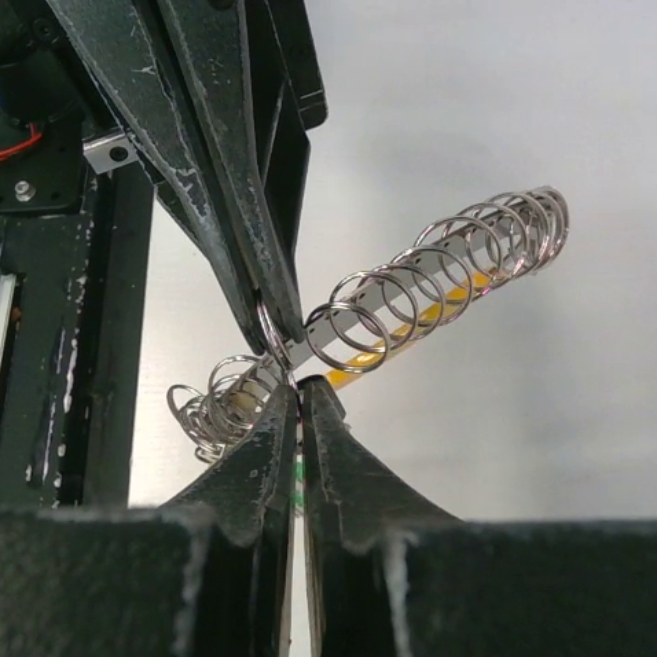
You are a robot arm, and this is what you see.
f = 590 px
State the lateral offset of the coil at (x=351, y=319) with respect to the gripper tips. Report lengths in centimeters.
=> Right by 1.4 centimetres.
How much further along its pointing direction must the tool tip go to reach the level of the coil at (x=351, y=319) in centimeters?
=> Approx. 1.7 centimetres.
